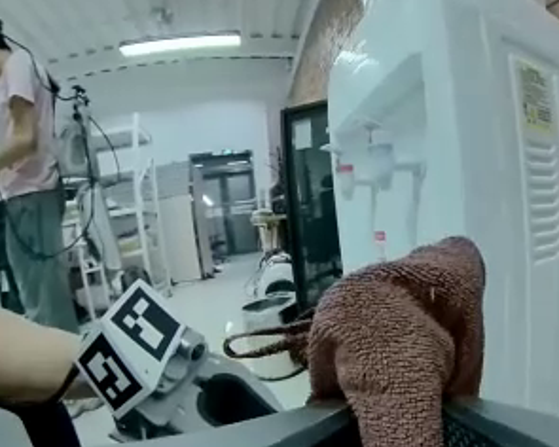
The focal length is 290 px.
The surface at column 476, row 429 and the surface at column 271, row 6: which of them is farther from the lens? surface at column 271, row 6
The surface at column 364, row 349 and the surface at column 508, row 114: which of them is farther from the lens? surface at column 508, row 114
The surface at column 474, row 12 and the surface at column 395, row 432: which of them is farther from the lens? surface at column 474, row 12
What's the distance to the surface at column 376, row 288 from the camera position, in m? Digits only. 0.091
How far is it from the surface at column 395, row 432 over to the surface at column 474, row 12, in m? Digits only. 0.302
How long would a straight line from the surface at column 376, row 288 to the surface at column 508, row 114 be, in m? Digits only. 0.214
Measure how far the surface at column 271, row 6 and the surface at column 364, row 349 are from each other. Report lengths in m. Digits only. 3.640
